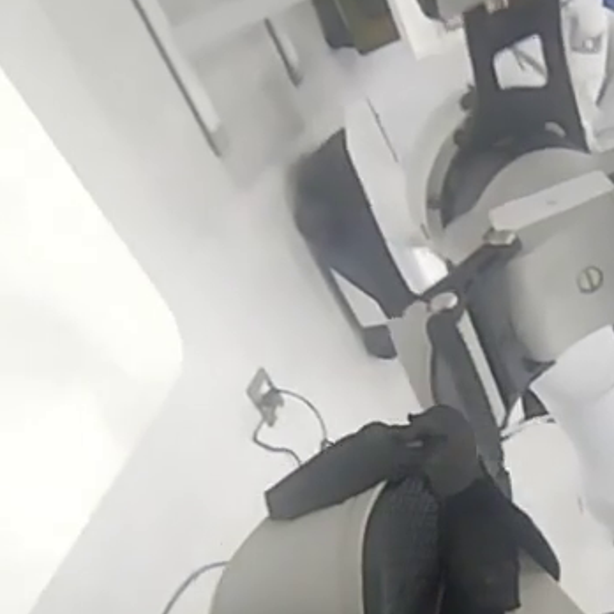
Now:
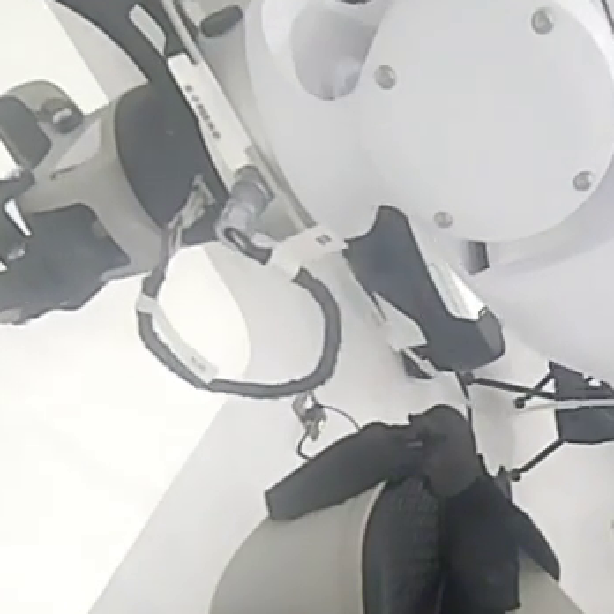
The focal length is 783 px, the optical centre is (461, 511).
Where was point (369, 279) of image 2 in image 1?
[325, 255]
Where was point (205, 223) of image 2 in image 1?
moved
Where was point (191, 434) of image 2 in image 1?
[113, 457]
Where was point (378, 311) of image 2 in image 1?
[335, 289]
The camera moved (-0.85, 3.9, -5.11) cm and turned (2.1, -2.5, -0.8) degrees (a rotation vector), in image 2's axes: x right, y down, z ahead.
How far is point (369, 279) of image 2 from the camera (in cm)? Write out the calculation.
Match in image 1: (325, 255)
Lens distortion: small
Corrected for the turn = (325, 255) rotated by (-2.1, 2.5, 0.8) degrees = (365, 286)
Disparity in y = 286 − 279 = 7 px, too small to triangulate
Depth ≈ 251.9 cm
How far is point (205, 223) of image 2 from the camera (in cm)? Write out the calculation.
Match in image 1: it moved, so can't triangulate
Depth ≈ 27.9 cm
